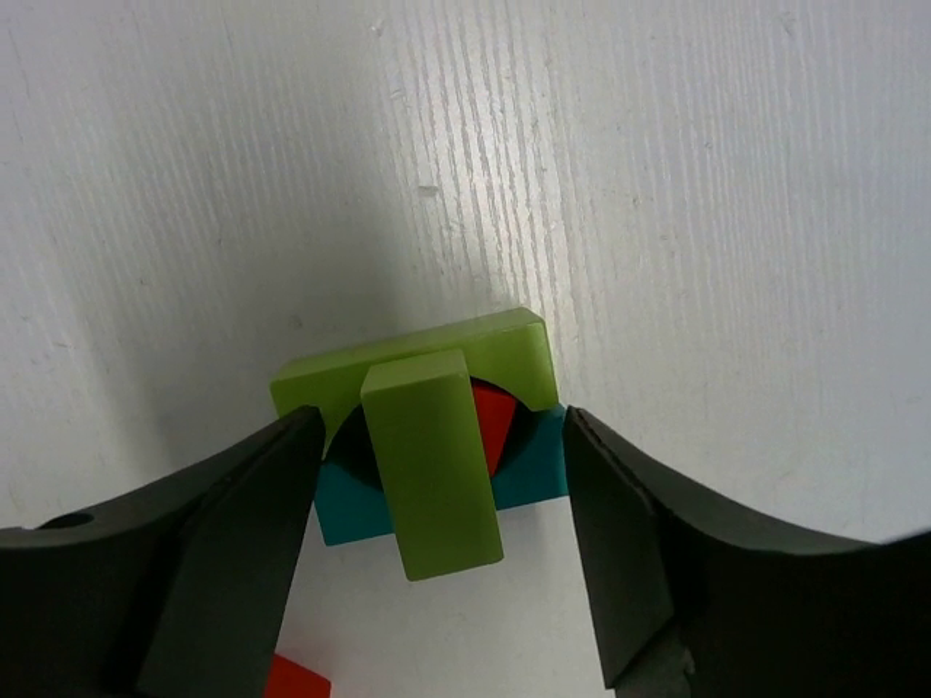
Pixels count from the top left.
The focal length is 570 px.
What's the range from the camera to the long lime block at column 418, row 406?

13.1 cm

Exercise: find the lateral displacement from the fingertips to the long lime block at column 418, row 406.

0.5 cm left

